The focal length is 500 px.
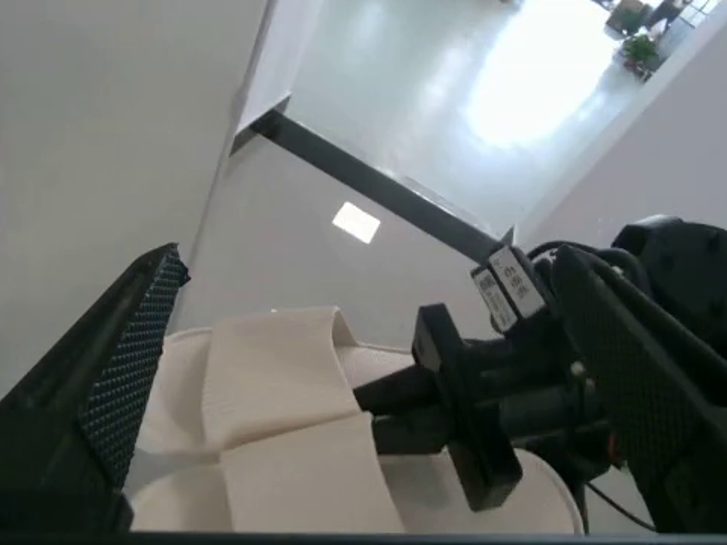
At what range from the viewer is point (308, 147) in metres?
1.433

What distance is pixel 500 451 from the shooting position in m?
0.246

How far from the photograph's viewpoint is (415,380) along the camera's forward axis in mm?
279

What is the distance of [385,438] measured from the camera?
270 mm

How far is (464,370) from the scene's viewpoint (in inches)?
10.22

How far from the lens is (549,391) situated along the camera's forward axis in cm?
26.0
